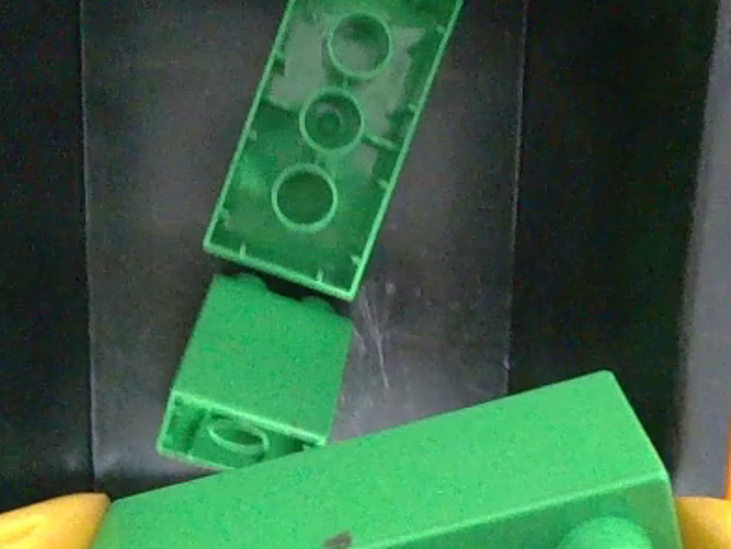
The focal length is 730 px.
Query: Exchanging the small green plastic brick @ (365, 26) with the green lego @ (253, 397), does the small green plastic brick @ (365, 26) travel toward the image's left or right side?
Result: left
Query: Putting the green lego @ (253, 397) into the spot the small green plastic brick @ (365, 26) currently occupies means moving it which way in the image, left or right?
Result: right
